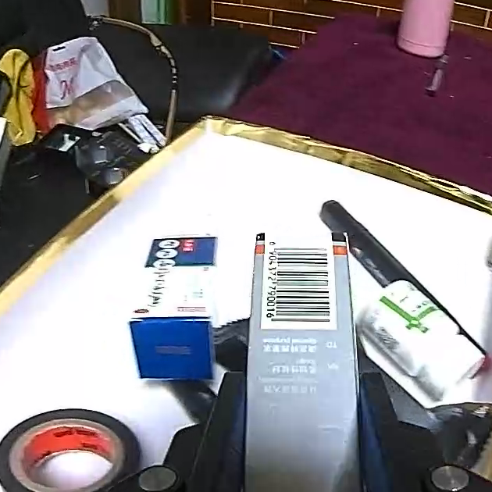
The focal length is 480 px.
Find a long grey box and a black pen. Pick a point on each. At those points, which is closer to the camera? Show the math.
Long grey box: at (301, 361), depth ≈ 11.6 cm
Black pen: at (375, 251), depth ≈ 28.3 cm
Compare the depths: 11.6 < 28.3
Closer to the camera: long grey box
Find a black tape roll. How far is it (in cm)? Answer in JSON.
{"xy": [64, 451], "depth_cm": 18.0}
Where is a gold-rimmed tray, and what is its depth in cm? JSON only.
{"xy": [381, 169], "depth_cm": 30.7}
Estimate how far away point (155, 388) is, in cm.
21.3
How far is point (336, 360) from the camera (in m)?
0.116
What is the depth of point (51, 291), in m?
0.228
